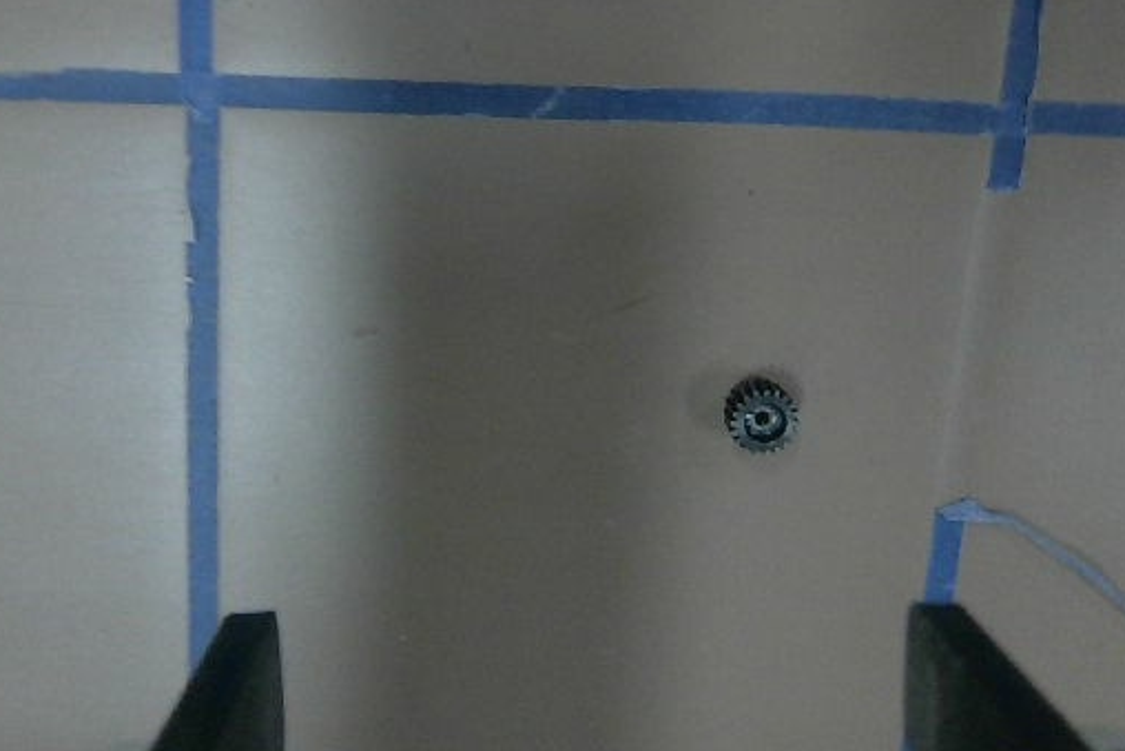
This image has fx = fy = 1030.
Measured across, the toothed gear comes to 0.024 m.
